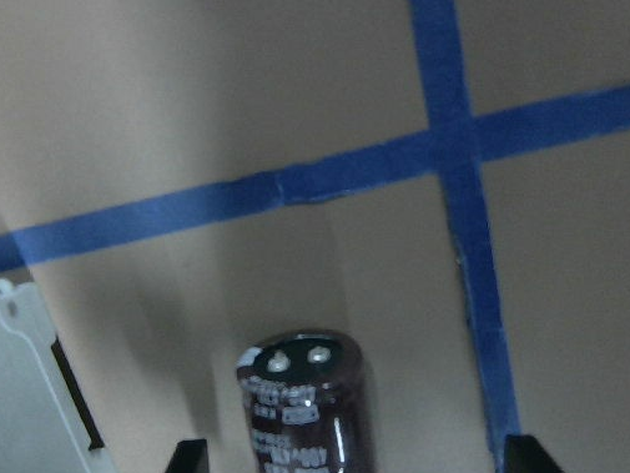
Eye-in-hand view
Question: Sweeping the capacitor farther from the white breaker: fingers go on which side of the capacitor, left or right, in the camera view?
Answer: Left

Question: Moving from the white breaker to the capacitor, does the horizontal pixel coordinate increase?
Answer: Yes

